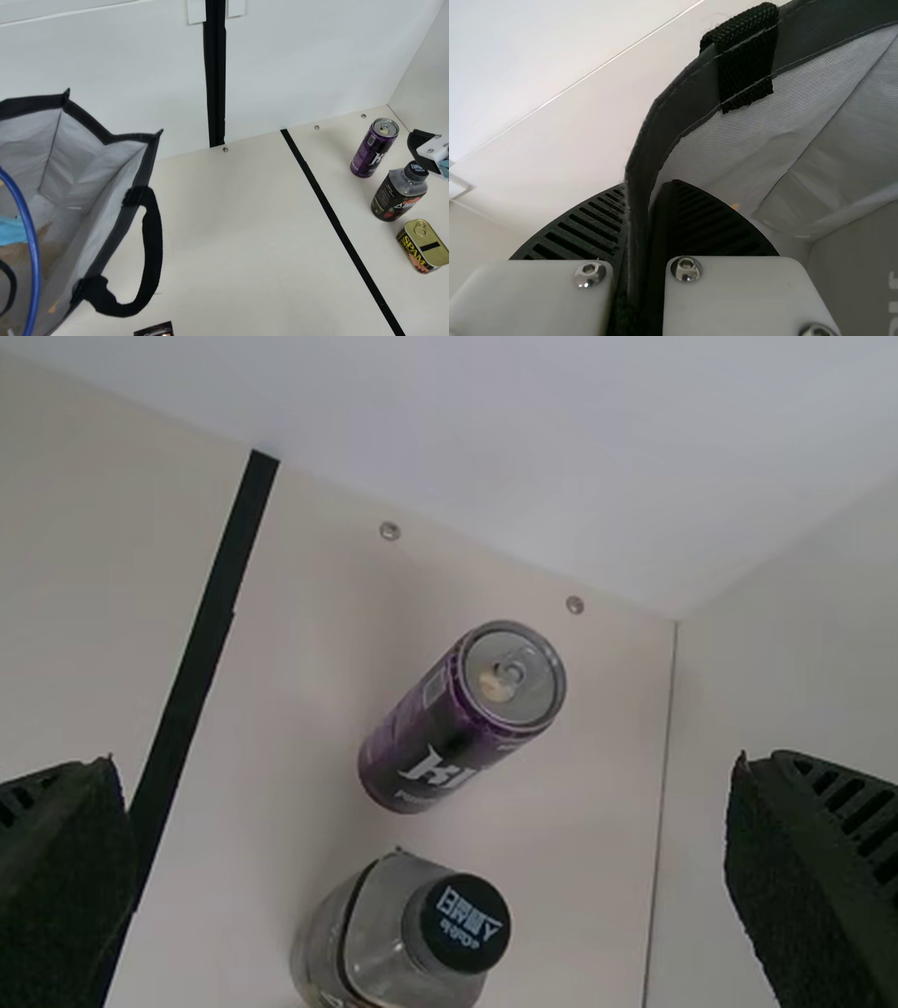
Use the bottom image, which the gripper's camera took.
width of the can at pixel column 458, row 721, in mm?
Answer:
53 mm
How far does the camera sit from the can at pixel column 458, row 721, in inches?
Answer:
15.6 in
